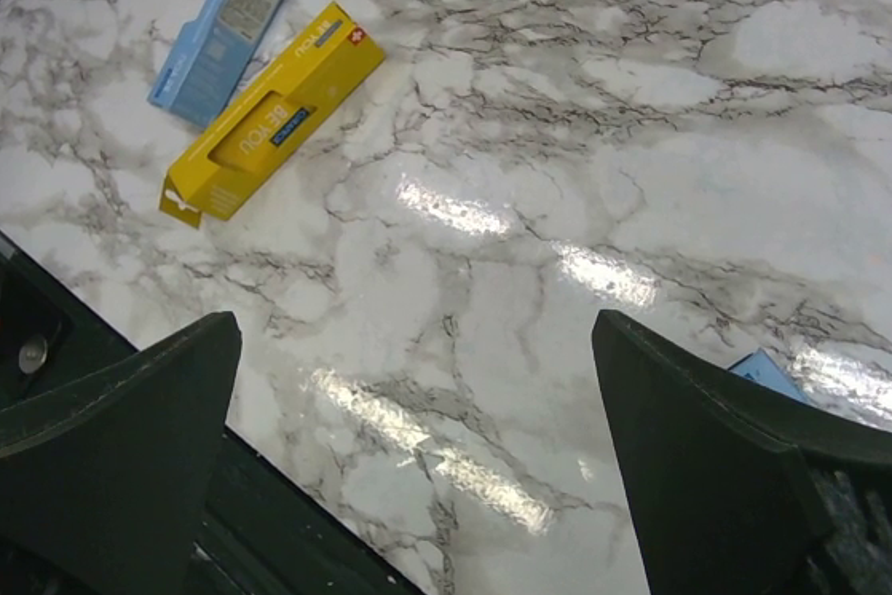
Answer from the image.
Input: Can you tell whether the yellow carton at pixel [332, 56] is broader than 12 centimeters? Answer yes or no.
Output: No.
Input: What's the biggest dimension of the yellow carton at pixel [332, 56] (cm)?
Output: Approximately 17.6 centimeters.
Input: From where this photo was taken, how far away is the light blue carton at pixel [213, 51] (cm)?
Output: Around 44.1 centimeters.
